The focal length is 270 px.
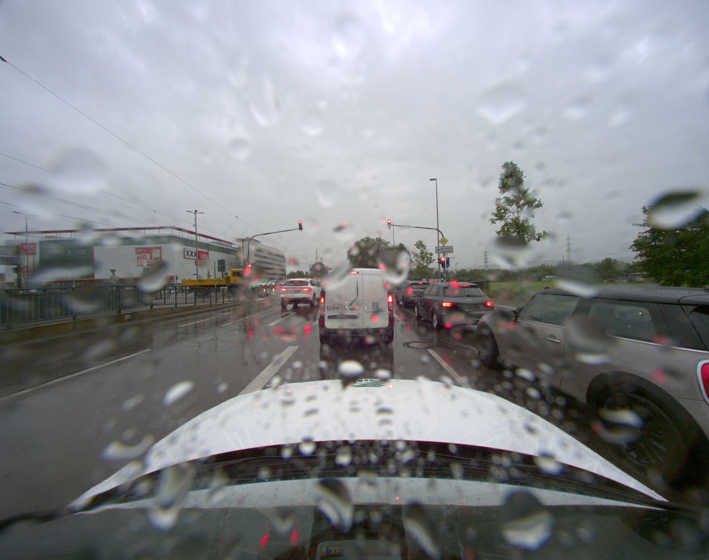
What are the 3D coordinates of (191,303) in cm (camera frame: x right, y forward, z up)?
(-846, 1332, -122)

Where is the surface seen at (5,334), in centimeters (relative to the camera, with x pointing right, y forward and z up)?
(-830, 622, -129)

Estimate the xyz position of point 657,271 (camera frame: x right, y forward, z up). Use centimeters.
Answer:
(3358, 2994, 83)

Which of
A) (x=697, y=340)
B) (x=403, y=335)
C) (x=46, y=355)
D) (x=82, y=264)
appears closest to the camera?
(x=697, y=340)

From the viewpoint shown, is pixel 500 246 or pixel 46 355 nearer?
pixel 46 355

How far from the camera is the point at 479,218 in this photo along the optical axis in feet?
71.7

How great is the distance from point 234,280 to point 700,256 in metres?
49.3

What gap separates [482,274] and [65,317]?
23732mm

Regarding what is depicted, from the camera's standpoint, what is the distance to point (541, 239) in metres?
15.3

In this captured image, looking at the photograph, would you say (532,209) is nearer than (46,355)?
No

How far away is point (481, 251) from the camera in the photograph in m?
22.1

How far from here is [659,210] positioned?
3004 cm

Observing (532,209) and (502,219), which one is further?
(502,219)

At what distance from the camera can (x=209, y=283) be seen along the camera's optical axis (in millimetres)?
30208

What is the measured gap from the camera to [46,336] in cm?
695

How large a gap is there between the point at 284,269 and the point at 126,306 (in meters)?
6.64

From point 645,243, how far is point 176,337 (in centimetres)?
4469

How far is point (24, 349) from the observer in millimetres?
6138

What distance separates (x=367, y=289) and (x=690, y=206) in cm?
4354

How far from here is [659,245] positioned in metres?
31.2

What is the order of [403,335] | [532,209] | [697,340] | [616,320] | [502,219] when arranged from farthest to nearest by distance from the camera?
[502,219]
[532,209]
[403,335]
[616,320]
[697,340]

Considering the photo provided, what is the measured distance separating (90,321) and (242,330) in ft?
48.7

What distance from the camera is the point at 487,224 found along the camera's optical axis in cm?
2167
